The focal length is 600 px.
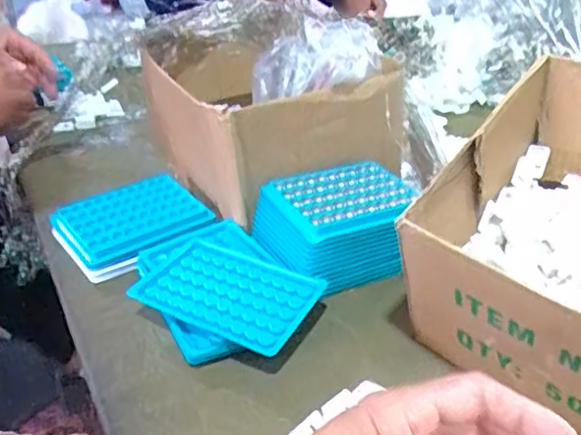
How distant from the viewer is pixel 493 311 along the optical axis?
377mm

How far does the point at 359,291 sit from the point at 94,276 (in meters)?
0.23

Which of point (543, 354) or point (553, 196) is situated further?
point (553, 196)

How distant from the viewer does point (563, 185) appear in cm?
50.0

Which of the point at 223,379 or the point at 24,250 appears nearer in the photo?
the point at 223,379

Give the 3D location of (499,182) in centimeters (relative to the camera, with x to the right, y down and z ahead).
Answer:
(17.2, -2.9, 49.5)

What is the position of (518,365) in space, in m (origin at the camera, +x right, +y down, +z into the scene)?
(0.153, 0.100, 0.405)

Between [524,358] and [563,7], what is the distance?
0.79 m

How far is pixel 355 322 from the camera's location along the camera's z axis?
1.671ft

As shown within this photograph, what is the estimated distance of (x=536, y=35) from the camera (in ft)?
3.30

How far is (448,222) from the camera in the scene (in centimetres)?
47.1

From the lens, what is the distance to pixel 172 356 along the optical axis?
45.7 centimetres

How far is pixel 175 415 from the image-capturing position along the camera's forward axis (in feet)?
1.36

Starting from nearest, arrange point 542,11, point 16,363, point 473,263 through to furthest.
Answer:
point 473,263 → point 16,363 → point 542,11

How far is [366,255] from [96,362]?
0.23 metres

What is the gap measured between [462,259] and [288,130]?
0.22 metres

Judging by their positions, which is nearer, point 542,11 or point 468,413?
point 468,413

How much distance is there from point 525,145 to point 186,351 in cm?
32.0

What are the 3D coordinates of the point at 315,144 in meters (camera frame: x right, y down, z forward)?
(0.022, -0.067, 0.550)

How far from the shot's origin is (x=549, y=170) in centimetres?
51.4

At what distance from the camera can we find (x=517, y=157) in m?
0.50

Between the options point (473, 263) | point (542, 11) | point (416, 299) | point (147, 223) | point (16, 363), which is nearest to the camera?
point (473, 263)

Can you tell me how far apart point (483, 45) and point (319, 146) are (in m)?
0.62
